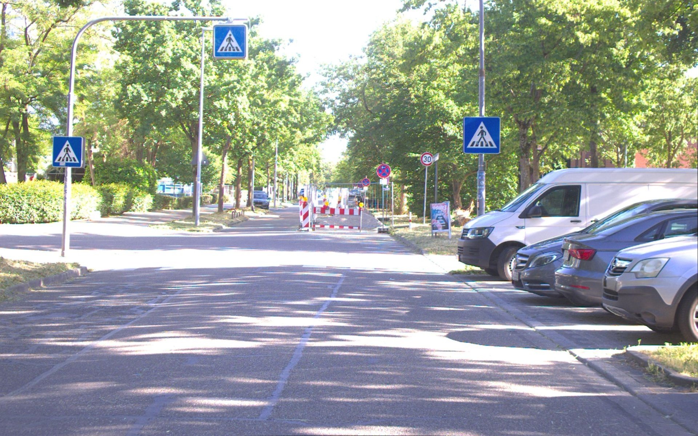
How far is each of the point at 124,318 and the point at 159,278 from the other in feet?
24.3

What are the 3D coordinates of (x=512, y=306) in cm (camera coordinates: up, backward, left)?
(-131, -1766, -234)

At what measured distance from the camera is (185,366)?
1063 cm

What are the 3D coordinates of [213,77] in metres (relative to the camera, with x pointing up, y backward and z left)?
(5.91, -54.57, 5.82)

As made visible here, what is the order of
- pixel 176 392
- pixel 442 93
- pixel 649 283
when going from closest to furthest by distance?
pixel 176 392
pixel 649 283
pixel 442 93

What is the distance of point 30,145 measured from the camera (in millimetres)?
63352

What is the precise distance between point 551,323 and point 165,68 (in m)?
44.8

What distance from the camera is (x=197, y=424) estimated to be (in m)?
7.95

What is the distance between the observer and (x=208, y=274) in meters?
23.3

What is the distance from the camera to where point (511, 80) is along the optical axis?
35.2 meters

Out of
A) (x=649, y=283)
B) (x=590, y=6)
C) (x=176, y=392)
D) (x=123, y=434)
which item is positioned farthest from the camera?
(x=590, y=6)

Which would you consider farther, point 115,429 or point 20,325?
point 20,325

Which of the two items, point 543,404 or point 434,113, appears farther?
point 434,113

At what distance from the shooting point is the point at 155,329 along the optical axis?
13.7 metres

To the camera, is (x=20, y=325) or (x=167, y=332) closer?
(x=167, y=332)

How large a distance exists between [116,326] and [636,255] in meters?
5.86

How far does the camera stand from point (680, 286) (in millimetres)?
12565

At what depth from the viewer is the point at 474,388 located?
9740mm

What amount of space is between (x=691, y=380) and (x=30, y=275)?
13391 mm

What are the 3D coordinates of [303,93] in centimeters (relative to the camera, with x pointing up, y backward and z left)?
(706, -7364, 257)

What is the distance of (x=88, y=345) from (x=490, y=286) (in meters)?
10.3

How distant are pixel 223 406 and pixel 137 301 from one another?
9.32m

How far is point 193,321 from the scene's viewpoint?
47.4 feet
